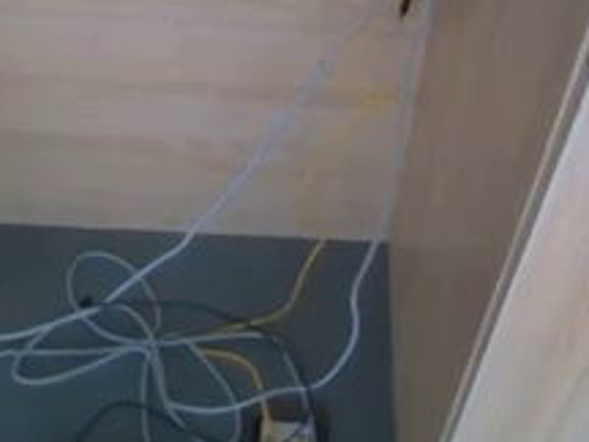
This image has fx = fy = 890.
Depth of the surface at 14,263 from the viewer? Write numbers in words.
four feet
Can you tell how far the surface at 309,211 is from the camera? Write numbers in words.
four feet
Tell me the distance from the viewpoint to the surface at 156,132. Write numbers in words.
four feet
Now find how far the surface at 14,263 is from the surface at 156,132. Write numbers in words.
one foot
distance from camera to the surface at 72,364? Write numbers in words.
four feet
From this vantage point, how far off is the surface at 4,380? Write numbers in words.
four feet
